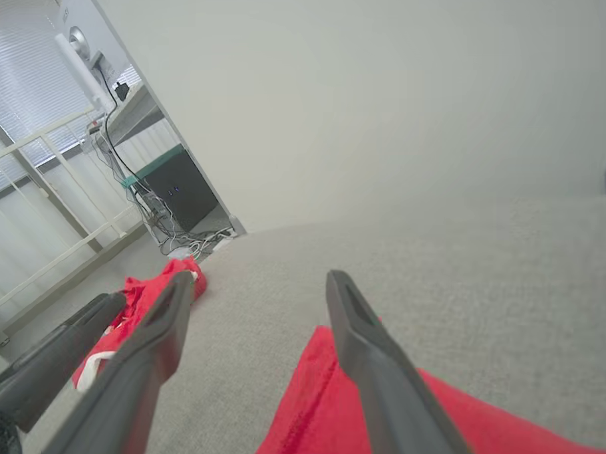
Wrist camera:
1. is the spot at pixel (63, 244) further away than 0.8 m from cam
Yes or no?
Yes
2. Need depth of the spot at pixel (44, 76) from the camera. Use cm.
About 175.2 cm
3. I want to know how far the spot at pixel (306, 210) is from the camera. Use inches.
About 34.5 in
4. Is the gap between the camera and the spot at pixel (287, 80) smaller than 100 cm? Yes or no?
Yes
